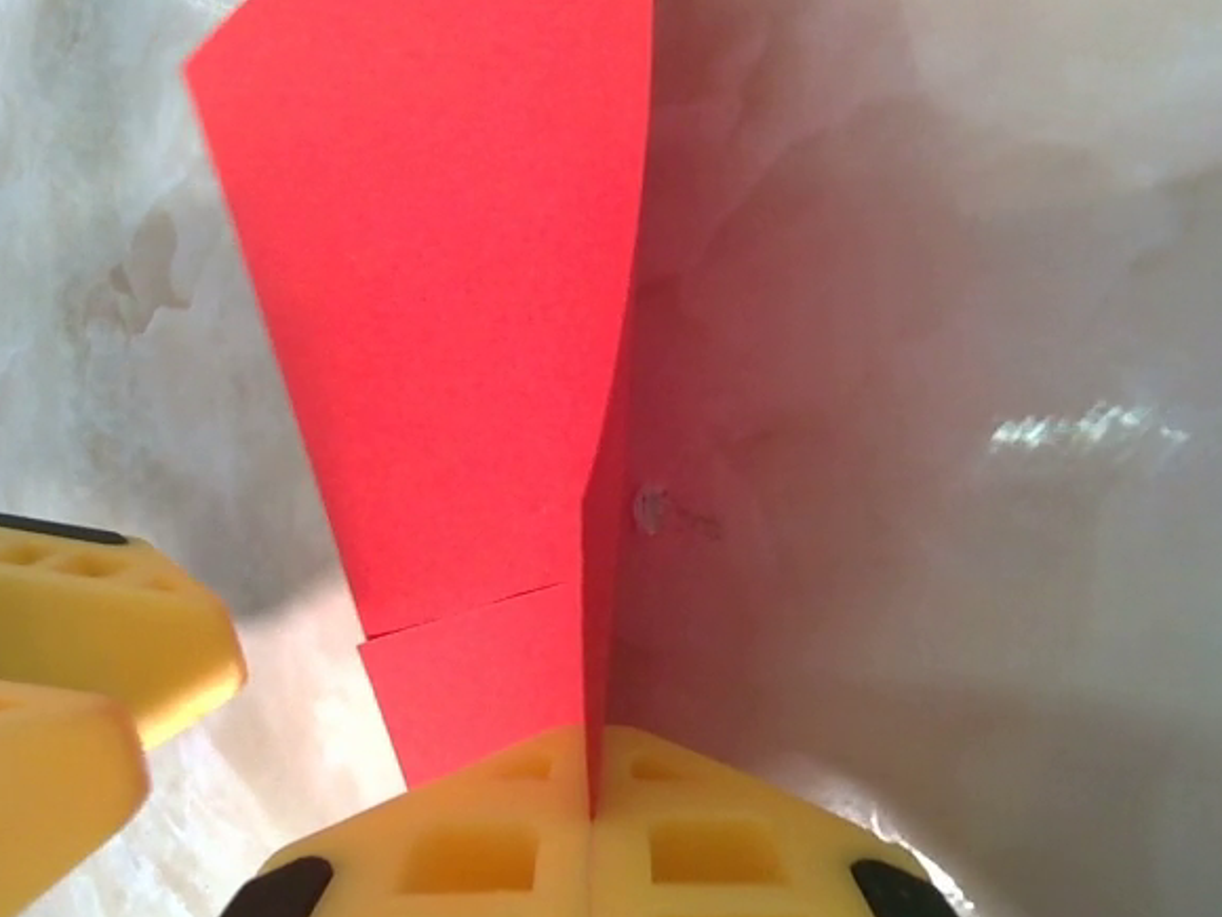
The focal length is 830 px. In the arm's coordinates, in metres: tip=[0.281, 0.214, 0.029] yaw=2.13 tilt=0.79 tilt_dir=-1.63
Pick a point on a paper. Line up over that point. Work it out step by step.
Paper: at (426, 108)
Spot straight below the gripper: (690, 722)
Gap right in the picture ≈ -0.047 m
Gap up in the picture ≈ 0.089 m
Picture right, in the arm's axes = (cos(yaw), sin(yaw)) = (cos(2.13), sin(2.13)) = (-0.531, 0.848)
Picture up, in the arm's axes = (-sin(yaw), cos(yaw)) = (-0.848, -0.531)
Move = gap right × picture right + gap up × picture up = -0.047 × (-0.531, 0.848) + 0.089 × (-0.848, -0.531) = (-0.051, -0.087) m
Target = tip + move = (0.281, 0.214) + (-0.051, -0.087) = (0.230, 0.127) m
Distance to move = √((-0.051)² + (-0.087)²) = 0.101 m
Lined up before the move (within 0.02 m)? 0.101 ≥ 0.02, so no
